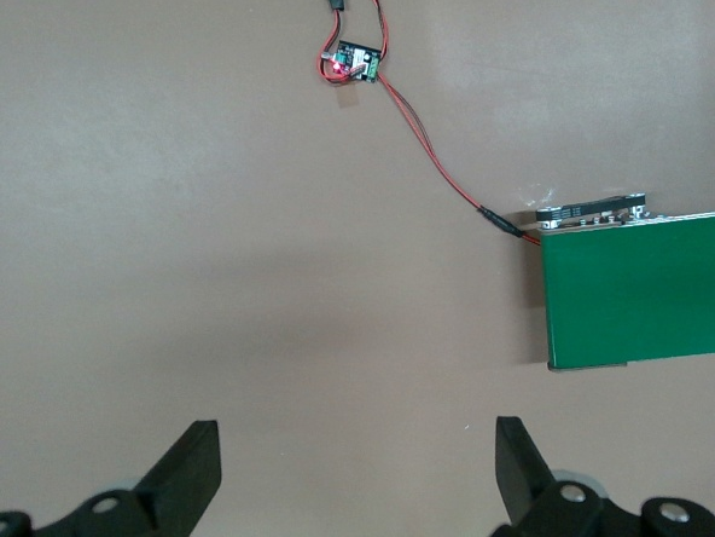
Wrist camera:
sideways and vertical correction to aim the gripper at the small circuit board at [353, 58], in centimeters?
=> 3.1 left and 24.4 up
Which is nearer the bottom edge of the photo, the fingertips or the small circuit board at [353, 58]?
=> the fingertips
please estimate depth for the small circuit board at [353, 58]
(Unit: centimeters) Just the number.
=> 51.7
